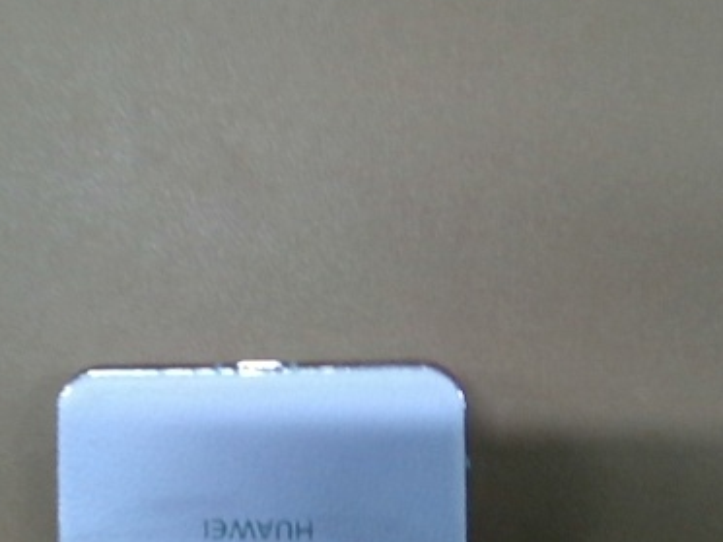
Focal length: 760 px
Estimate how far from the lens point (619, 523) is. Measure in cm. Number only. 14.7
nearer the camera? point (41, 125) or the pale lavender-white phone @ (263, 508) pale lavender-white phone @ (263, 508)
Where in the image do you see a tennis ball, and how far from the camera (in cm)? No tennis ball in view.
